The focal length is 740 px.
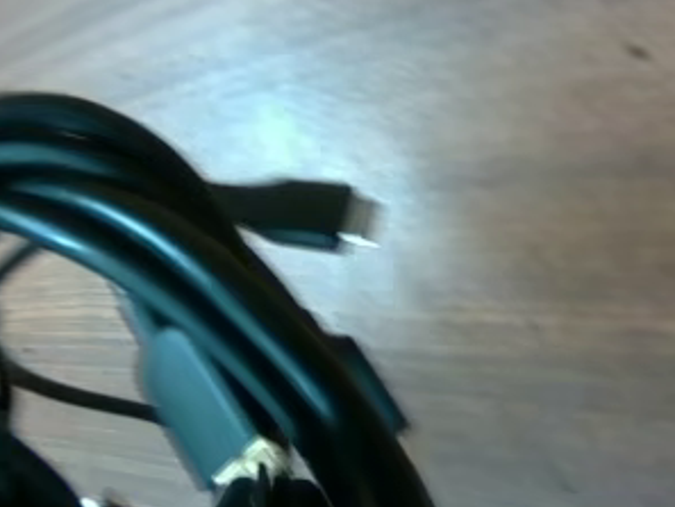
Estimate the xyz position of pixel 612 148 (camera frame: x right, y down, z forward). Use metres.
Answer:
(0.080, -0.031, 0.221)

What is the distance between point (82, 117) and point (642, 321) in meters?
0.17

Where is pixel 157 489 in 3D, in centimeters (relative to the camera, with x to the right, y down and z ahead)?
(-8.3, 10.9, 33.5)

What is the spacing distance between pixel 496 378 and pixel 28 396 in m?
0.27

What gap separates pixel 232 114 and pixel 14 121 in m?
0.20

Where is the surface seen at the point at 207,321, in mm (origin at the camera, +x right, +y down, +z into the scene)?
(-18, 9, 99)

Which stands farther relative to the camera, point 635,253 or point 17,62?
point 17,62

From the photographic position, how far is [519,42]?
9.22 inches

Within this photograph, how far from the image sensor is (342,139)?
0.891 feet

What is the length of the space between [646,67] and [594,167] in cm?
3.1

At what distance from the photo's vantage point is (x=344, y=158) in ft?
0.89

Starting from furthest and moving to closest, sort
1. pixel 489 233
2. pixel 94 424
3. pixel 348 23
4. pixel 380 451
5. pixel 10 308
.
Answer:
pixel 10 308
pixel 94 424
pixel 348 23
pixel 489 233
pixel 380 451

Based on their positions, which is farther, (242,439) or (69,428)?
(69,428)

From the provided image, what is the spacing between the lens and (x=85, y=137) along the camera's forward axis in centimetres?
10.7

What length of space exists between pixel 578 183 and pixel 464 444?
0.305 feet

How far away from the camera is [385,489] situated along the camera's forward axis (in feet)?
0.34

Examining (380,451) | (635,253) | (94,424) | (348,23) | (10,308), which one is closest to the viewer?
(380,451)

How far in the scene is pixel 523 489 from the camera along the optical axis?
24.0 centimetres

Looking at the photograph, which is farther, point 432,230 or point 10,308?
point 10,308

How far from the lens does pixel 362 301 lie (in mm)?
270

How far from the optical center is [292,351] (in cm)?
9.9

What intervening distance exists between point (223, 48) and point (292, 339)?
0.23 m

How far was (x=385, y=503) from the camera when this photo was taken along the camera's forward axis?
0.10m
